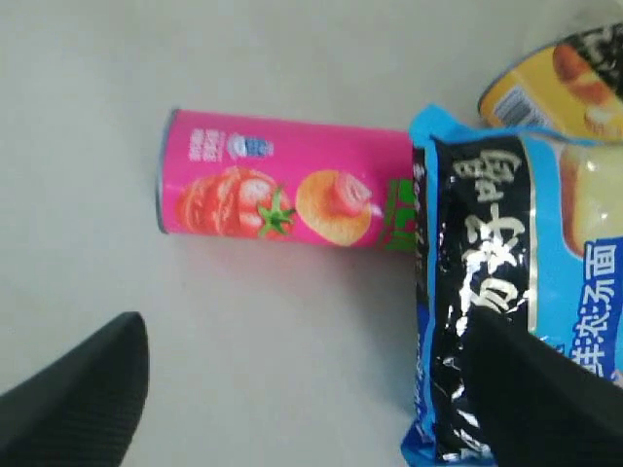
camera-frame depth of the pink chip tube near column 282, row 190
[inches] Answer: Approximately 8.8 in.
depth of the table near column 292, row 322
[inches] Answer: Approximately 10.0 in.
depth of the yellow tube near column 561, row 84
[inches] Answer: Approximately 11.0 in.
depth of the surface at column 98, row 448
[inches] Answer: Approximately 3.7 in.
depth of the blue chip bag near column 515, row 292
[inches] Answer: Approximately 7.8 in.
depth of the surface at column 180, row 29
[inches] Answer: Approximately 13.6 in.
